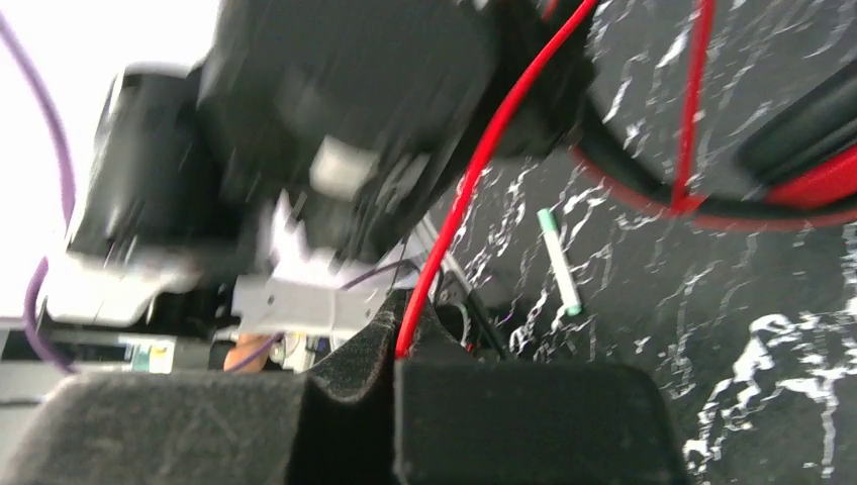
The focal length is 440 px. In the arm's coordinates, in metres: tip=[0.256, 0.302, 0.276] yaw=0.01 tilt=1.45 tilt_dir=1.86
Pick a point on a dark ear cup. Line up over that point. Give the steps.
Dark ear cup: at (811, 131)
Where the gripper would land: (826, 345)
Offset right in the picture ≈ 0.072 m (measured in the arm's xy plane; from this camera angle, the point appears left of the landing spot)
Offset up in the picture ≈ 0.061 m
Picture right, in the arm's axes = (cos(yaw), sin(yaw)) = (cos(0.01), sin(0.01)) = (1.000, 0.010)
Picture up, in the arm's axes = (-sin(yaw), cos(yaw)) = (-0.010, 1.000)
Move = offset right × picture right + offset up × picture up = 0.072 × (1.000, 0.010) + 0.061 × (-0.010, 1.000) = (0.071, 0.062) m
Goal = tip + move = (0.256, 0.302) + (0.071, 0.062) = (0.327, 0.364) m
Distance to move = √(0.071² + 0.062²) = 0.094 m
Already lined up (within 0.02 m)? 0.094 ≥ 0.02, so no
